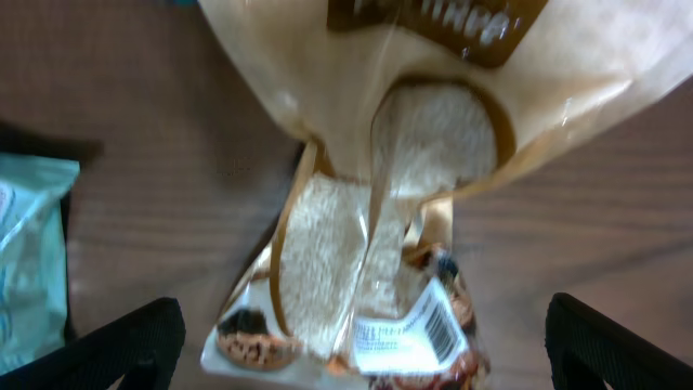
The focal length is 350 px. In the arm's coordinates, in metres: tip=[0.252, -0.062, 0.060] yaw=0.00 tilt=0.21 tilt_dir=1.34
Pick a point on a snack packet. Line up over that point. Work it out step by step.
Snack packet: pixel (434, 92)
Where the gripper would land: (340, 254)
Gap right in the picture ~ 0.033 m
Gap up in the picture ~ 0.061 m
Picture right, in the arm's axes = (cos(yaw), sin(yaw)) = (cos(0.00), sin(0.00)) = (1.000, 0.000)
Picture up, in the arm's axes = (-sin(yaw), cos(yaw)) = (0.000, 1.000)
Move = gap right * picture right + gap up * picture up = 0.033 * (1.000, 0.000) + 0.061 * (0.000, 1.000) = (0.033, 0.061) m
Goal = tip + move = (0.252, -0.062) + (0.033, 0.061) = (0.285, -0.001) m
Distance to move = sqrt(0.033**2 + 0.061**2) = 0.069 m
Lined up to begin with (within 0.02 m)? 0.069 >= 0.02, so no
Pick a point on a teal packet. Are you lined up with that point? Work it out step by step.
Teal packet: pixel (37, 178)
Where the gripper would land: (340, 254)
Gap right in the picture ~ -0.117 m
Gap up in the picture ~ 0.028 m
Picture right, in the arm's axes = (cos(yaw), sin(yaw)) = (cos(0.00), sin(0.00)) = (1.000, 0.000)
Picture up, in the arm's axes = (-sin(yaw), cos(yaw)) = (0.000, 1.000)
Move = gap right * picture right + gap up * picture up = -0.117 * (1.000, 0.000) + 0.028 * (0.000, 1.000) = (-0.117, 0.028) m
Goal = tip + move = (0.252, -0.062) + (-0.117, 0.028) = (0.135, -0.034) m
Distance to move = sqrt((-0.117)**2 + 0.028**2) = 0.120 m
Lined up (within 0.02 m)? 0.120 >= 0.02, so no
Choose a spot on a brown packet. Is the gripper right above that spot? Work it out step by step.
Brown packet: pixel (564, 63)
Where the gripper would land: (340, 254)
Gap right in the picture ~ 0.072 m
Gap up in the picture ~ 0.070 m
Picture right, in the arm's axes = (cos(yaw), sin(yaw)) = (cos(0.00), sin(0.00)) = (1.000, 0.000)
Picture up, in the arm's axes = (-sin(yaw), cos(yaw)) = (0.000, 1.000)
Move = gap right * picture right + gap up * picture up = 0.072 * (1.000, 0.000) + 0.070 * (0.000, 1.000) = (0.072, 0.070) m
Goal = tip + move = (0.252, -0.062) + (0.072, 0.070) = (0.324, 0.008) m
Distance to move = sqrt(0.072**2 + 0.070**2) = 0.100 m
Lined up (within 0.02 m)? 0.100 >= 0.02, so no
